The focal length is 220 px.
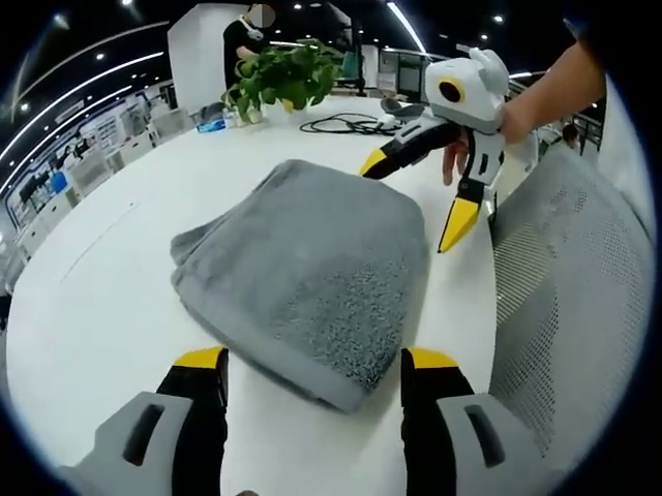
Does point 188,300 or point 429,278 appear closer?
point 188,300

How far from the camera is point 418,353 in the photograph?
94 mm

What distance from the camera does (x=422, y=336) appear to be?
0.473 ft

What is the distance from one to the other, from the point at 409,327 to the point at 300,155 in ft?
1.194

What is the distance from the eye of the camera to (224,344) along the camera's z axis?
5.63 inches

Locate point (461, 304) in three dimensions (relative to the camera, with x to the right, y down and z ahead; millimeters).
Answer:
(118, 45, 161)

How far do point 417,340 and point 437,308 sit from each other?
3.5 cm

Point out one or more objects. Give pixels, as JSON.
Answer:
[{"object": "grey towel", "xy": [310, 274]}, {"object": "white table", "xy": [114, 279]}]

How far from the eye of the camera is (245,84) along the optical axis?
488mm

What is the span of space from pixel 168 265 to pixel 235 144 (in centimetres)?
44.2

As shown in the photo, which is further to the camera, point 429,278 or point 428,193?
point 428,193

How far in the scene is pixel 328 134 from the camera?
0.508 metres

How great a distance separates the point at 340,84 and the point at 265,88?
1354mm

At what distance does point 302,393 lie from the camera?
4.72 inches

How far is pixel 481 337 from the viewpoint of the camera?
136 mm

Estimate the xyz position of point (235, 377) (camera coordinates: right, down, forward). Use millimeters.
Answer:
(-63, 87, 125)

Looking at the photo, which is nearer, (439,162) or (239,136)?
(439,162)

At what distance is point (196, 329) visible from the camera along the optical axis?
0.150 meters
